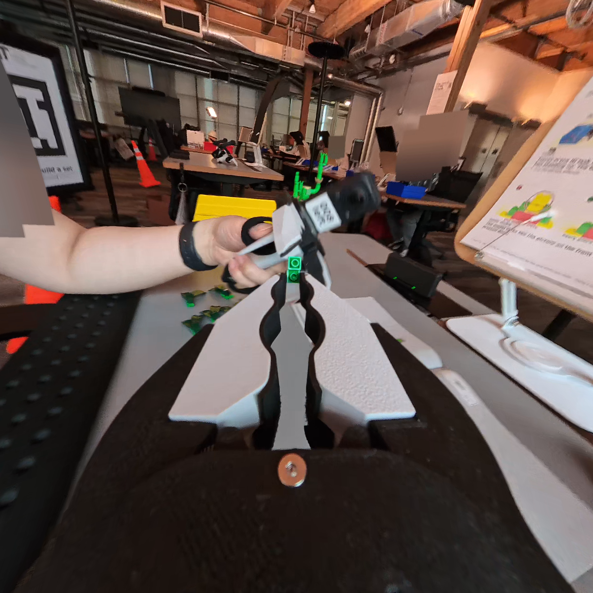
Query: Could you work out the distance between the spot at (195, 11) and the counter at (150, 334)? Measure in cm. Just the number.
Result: 698.8
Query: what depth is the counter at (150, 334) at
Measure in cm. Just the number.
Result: 34.2
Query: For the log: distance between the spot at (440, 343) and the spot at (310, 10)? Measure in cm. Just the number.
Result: 689.7
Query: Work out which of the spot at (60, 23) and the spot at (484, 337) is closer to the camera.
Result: spot at (484, 337)
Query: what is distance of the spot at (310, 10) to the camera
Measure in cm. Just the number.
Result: 466.0
